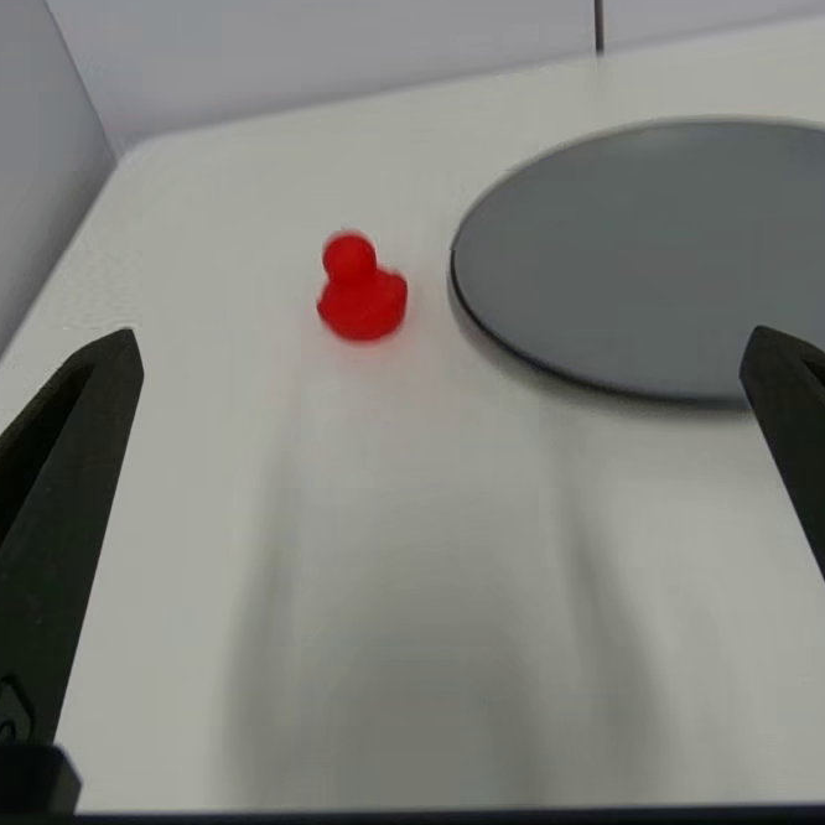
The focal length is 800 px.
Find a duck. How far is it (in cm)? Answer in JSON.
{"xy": [359, 289], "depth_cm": 37.9}
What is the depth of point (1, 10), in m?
0.52
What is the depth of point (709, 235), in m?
0.38
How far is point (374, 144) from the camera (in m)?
0.56
